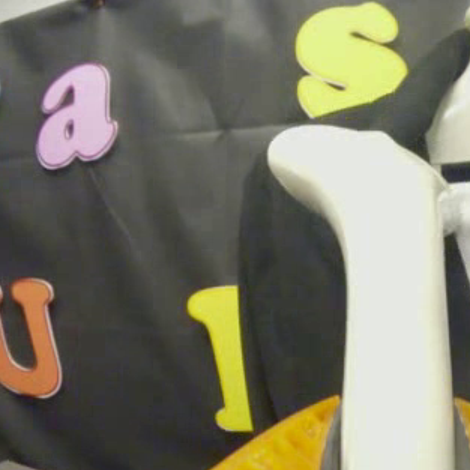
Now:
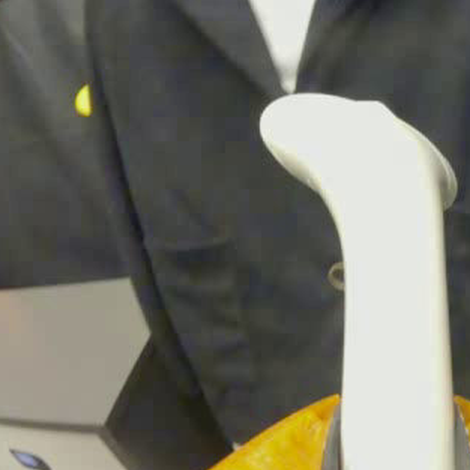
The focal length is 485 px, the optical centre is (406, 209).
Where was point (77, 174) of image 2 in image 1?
[179, 375]
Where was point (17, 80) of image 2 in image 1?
[117, 259]
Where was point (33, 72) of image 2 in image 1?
[136, 256]
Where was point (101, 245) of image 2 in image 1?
[206, 443]
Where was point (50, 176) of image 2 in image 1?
[153, 370]
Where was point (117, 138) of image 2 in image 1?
hidden
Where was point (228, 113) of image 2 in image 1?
hidden
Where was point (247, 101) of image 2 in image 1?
out of view
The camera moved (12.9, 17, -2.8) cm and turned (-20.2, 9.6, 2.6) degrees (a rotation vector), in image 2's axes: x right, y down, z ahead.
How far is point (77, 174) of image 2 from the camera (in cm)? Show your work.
In image 1: (179, 375)
Lens distortion: too large to triangulate
Depth ≈ 77.7 cm
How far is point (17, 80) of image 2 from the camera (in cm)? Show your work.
In image 1: (117, 259)
Lens distortion: too large to triangulate
Depth ≈ 68.7 cm
